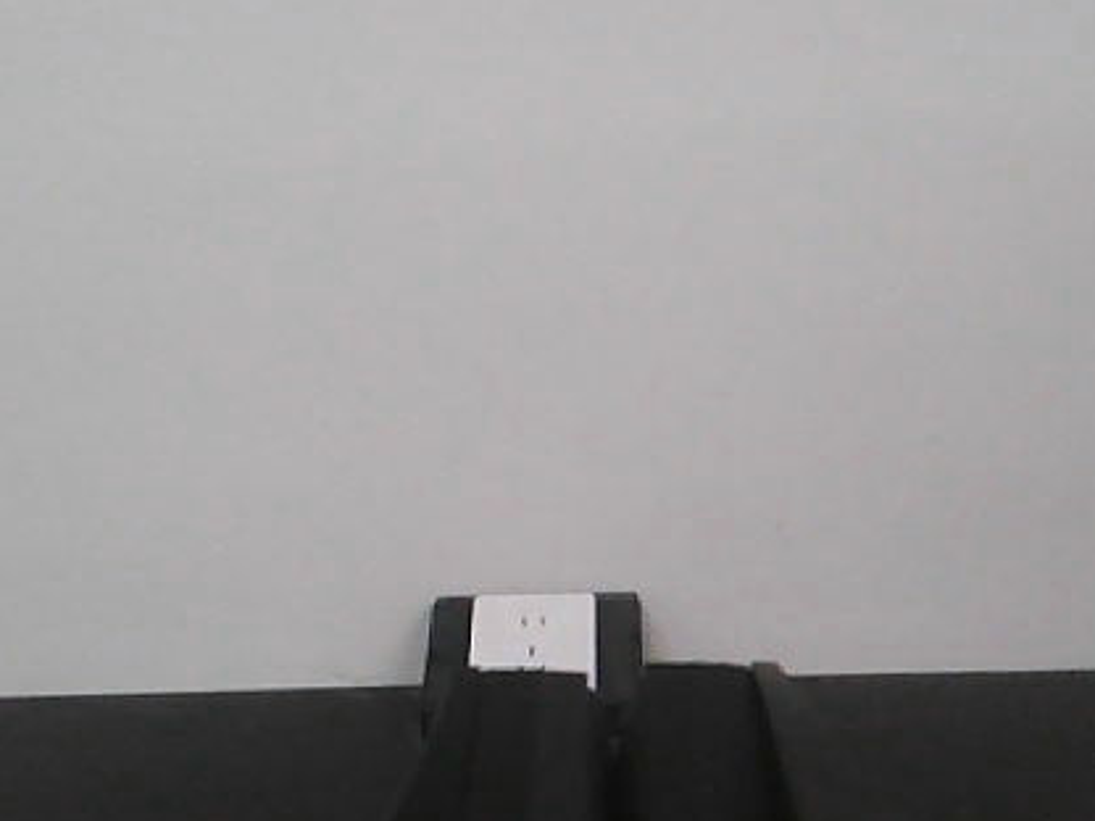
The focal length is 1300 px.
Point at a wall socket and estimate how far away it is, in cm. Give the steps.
Pixel: (522, 632)
Edge pixels: (472, 640), (596, 640)
Apparent span = 596 - 472 = 124 px
Physical span ≈ 8.4 cm
Depth = focal length × physical span / apparent span = 1300 × 8.4 / 124 = 88.1 cm
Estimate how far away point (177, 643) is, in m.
0.93
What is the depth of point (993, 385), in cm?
87.5
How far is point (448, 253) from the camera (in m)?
0.86
